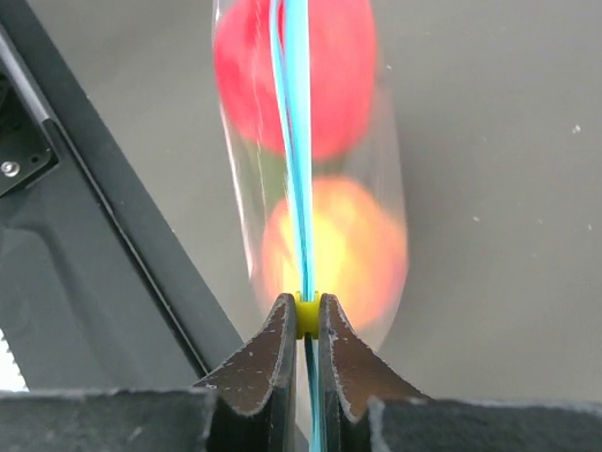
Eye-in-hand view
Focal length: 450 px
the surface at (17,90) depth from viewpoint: 42.9 cm
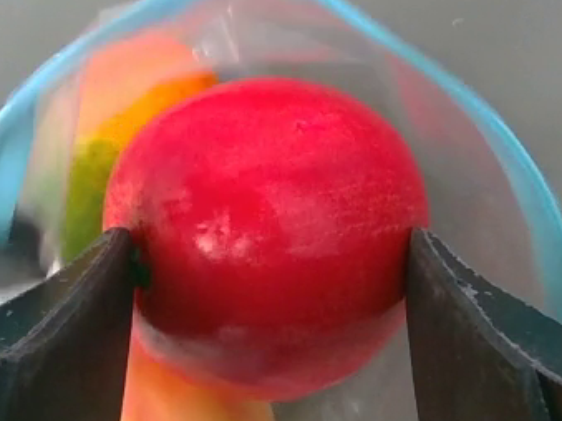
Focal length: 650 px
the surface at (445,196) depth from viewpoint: 22.1 cm
